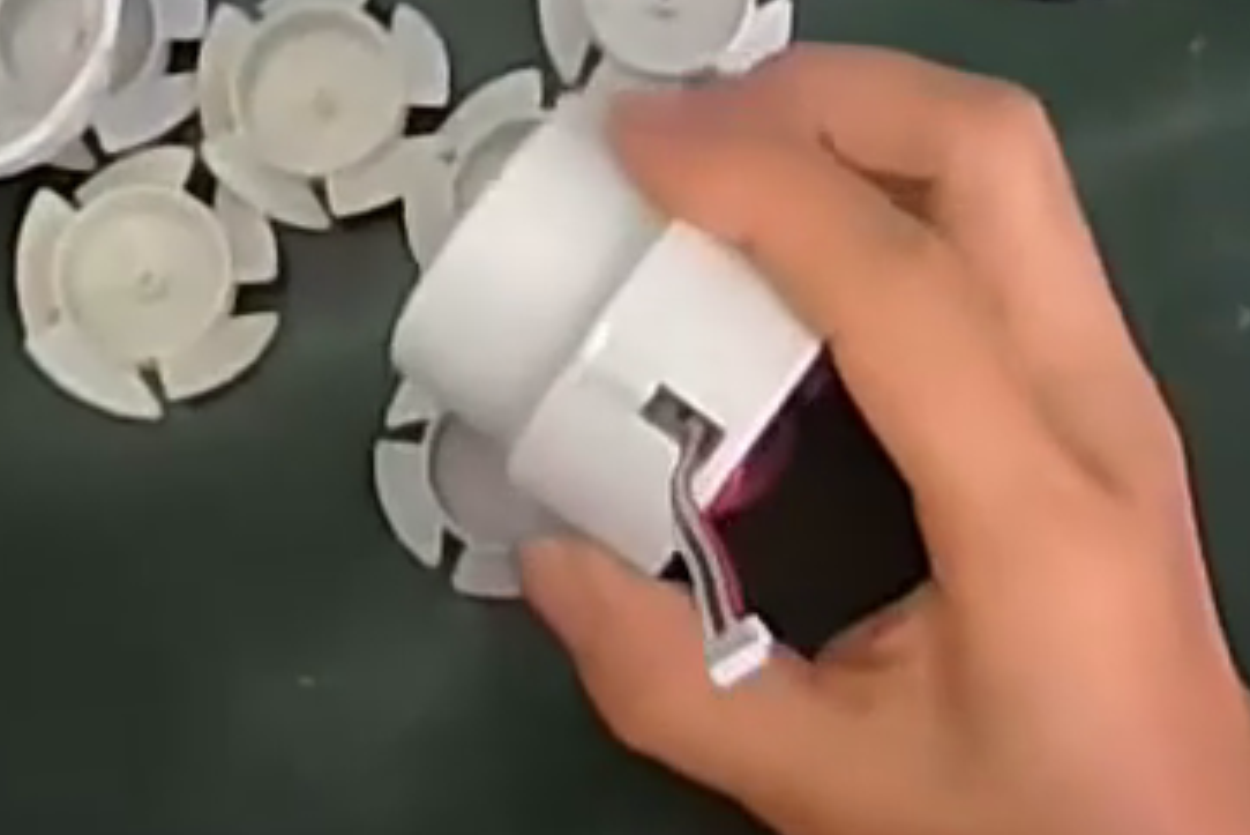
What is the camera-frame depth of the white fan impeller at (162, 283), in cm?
34.5
